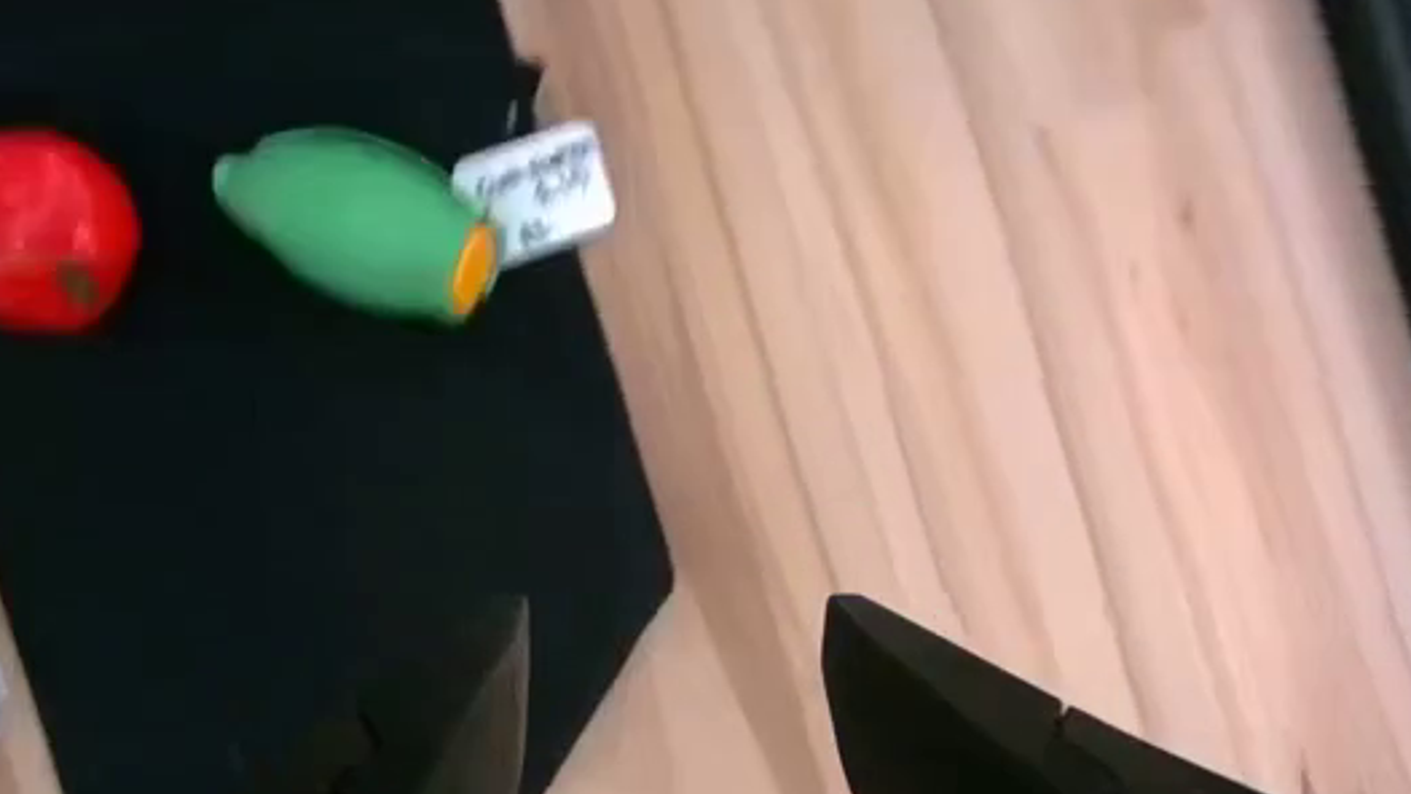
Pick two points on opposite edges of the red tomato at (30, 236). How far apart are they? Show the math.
True size: about 6.1 cm
Opposite edges: (30, 130), (30, 331)
Size in the image = 331 - 130 = 201 px
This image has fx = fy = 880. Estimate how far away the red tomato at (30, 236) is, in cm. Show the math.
Distance = focal length * true size / size in the image = 880 * 6.1 / 201 = 26.7 cm
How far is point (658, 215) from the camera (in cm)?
30.8
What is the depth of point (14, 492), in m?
0.30
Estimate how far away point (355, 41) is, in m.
0.30
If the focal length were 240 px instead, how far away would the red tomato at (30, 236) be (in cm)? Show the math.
Distance = focal length * true size / size in the image = 240 * 6.1 / 201 = 7.3 cm
